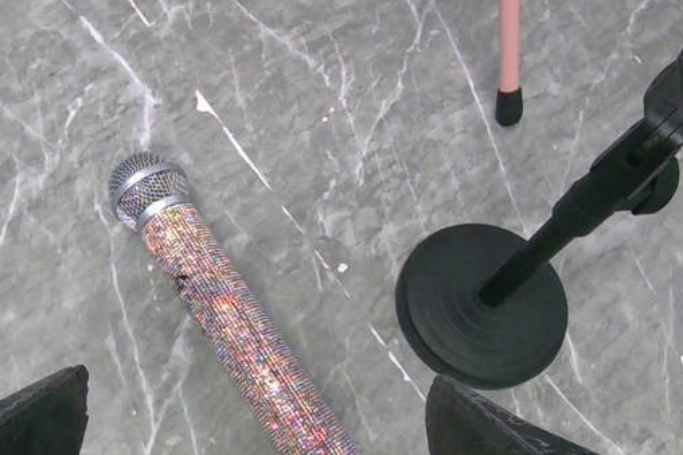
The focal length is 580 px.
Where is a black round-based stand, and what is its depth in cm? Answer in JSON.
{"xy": [488, 345], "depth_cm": 36.6}
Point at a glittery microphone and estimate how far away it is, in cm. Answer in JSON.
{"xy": [152, 206], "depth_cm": 35.1}
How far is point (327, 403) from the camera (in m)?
0.363
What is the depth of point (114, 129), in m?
0.416
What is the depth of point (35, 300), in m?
0.368
